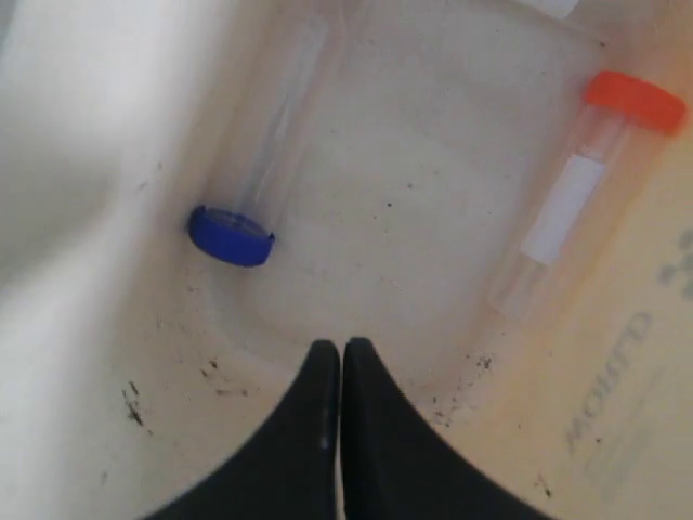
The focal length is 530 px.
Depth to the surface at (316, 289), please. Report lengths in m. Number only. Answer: 0.244
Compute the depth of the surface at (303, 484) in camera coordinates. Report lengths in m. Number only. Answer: 0.066
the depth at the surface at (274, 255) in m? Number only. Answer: 0.241
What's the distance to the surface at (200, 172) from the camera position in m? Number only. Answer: 0.226
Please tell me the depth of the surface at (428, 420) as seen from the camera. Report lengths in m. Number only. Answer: 0.248
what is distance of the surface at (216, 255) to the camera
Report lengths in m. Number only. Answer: 0.220
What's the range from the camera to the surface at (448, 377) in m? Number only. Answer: 0.245
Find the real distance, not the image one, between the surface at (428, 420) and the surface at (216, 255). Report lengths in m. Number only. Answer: 0.123
